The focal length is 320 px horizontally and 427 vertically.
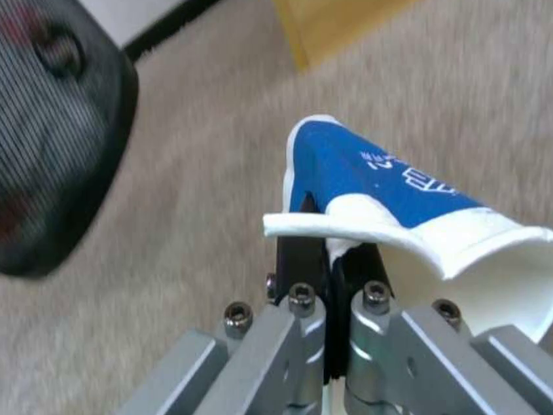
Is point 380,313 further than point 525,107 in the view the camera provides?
No

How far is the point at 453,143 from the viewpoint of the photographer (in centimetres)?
23.1

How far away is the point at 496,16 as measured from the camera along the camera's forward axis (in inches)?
11.37

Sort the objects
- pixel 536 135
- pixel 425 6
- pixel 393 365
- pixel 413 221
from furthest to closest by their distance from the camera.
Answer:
pixel 425 6 → pixel 536 135 → pixel 413 221 → pixel 393 365

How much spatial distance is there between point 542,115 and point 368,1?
0.230 m

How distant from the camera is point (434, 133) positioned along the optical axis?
24.6 centimetres

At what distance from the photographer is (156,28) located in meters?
0.971

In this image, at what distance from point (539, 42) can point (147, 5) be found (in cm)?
97.0

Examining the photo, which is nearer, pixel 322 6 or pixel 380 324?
pixel 380 324

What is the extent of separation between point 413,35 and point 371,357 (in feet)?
1.086

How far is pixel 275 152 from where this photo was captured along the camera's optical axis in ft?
1.127

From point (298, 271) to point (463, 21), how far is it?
1.039ft

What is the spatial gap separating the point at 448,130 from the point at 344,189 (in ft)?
0.535

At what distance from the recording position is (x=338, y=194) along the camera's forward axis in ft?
0.404

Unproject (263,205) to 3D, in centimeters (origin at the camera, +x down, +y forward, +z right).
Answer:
(-0.1, 30.1, -1.2)

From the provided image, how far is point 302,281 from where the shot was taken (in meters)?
0.098

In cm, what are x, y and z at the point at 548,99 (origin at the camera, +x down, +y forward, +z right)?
(-5.6, 21.1, 18.9)

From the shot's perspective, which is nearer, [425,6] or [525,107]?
[525,107]

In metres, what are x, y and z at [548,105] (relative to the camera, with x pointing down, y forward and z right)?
(-0.053, 0.209, 0.186)

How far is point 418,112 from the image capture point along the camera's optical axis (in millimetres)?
269

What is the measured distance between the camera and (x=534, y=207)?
17.5 cm

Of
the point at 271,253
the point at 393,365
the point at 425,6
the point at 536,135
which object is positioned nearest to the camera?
the point at 393,365

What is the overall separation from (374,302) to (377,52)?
32.2cm
